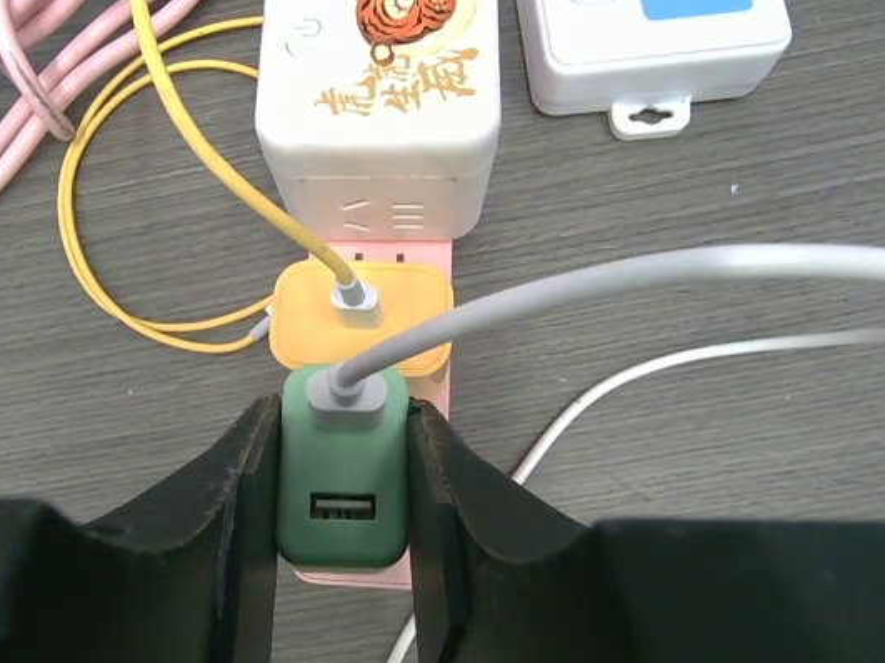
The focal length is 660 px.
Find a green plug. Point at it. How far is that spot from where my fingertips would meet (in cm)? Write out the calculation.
Where the fingertips would meet: at (346, 421), depth ≈ 14.9 cm
Green plug: at (344, 480), depth ≈ 12.4 cm
Forward = object depth - fingertip depth = 12.4 - 14.9 = -2.5 cm
Right of the fingertips ≈ 0.0 cm
Down from the fingertips ≈ 0.8 cm
Total distance = √(forward² + right² + down²) = √((-2.5)² + 0.0² + 0.8²) = 2.6 cm
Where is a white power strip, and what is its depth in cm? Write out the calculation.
Pixel: (640, 30)
Opposite edges: (524, 41), (789, 41)
Apparent size = 789 - 524 = 265 px
Real size ≈ 8.1 cm
Distance = focal length × real size / apparent size = 660 × 8.1 / 265 = 20.2 cm
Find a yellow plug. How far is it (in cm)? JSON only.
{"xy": [310, 335], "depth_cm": 15.1}
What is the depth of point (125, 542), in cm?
7.0
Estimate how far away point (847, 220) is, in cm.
21.6
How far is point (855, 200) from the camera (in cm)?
21.8
